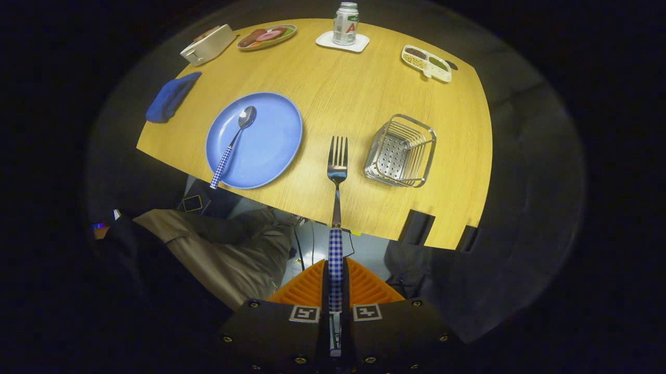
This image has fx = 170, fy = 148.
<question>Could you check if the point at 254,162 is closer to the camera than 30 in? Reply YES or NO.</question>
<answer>YES</answer>
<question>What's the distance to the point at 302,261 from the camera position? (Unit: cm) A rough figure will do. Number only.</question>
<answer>104</answer>
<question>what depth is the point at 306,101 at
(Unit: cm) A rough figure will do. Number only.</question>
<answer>30</answer>
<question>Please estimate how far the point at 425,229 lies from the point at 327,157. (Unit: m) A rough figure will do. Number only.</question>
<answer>0.25</answer>
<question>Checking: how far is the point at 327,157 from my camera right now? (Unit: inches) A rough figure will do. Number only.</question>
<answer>12</answer>
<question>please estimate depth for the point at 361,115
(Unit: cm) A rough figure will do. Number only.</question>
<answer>30</answer>
